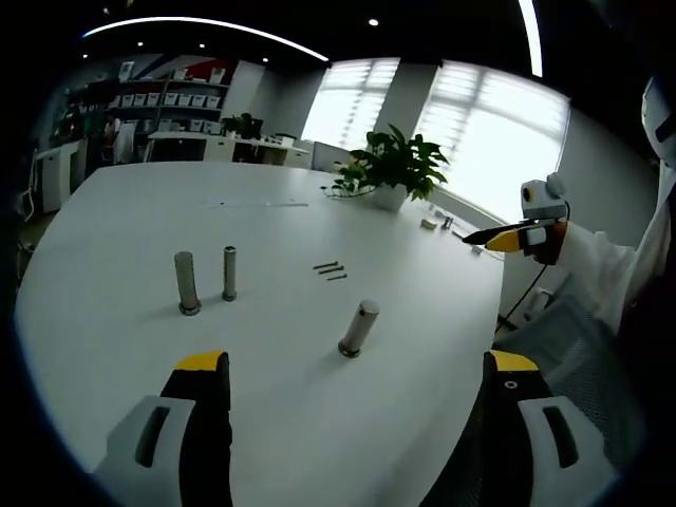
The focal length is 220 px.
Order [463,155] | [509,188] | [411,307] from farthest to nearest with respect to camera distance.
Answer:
[463,155] → [509,188] → [411,307]

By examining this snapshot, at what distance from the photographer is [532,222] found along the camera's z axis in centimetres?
26.7

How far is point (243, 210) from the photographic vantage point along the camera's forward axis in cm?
45.0

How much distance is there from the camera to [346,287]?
331mm

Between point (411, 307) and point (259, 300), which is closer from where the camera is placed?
point (259, 300)

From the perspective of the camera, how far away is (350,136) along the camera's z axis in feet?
10.45

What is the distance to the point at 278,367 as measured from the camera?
0.18 meters

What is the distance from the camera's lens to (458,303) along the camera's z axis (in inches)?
15.86

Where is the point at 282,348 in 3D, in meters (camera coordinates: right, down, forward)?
(-0.070, 0.089, 0.201)

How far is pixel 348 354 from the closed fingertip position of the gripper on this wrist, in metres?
0.11

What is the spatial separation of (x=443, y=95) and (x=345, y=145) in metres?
1.72

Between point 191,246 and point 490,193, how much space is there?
8.384ft

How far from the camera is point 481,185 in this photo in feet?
6.81

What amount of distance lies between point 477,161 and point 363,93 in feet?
7.13

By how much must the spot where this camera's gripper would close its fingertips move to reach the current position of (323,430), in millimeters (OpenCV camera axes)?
(-27, 79, 24)

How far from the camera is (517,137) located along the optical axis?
1.68m

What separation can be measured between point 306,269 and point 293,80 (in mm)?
5701

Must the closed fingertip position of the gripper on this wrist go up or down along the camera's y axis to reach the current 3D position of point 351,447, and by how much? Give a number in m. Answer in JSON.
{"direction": "down", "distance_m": 0.092}

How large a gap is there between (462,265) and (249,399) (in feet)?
2.13

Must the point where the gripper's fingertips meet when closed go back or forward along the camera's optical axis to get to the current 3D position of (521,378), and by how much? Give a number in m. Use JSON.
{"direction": "back", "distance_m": 0.048}

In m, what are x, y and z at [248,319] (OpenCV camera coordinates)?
(-0.112, 0.066, 0.214)

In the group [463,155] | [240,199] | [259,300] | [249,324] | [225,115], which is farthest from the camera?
[225,115]

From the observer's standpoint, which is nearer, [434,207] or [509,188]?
[434,207]

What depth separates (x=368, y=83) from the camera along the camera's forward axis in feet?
9.27

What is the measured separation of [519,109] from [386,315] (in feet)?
9.18

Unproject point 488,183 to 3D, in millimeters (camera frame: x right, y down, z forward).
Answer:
(1466, -813, 2019)

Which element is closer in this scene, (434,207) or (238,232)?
(238,232)
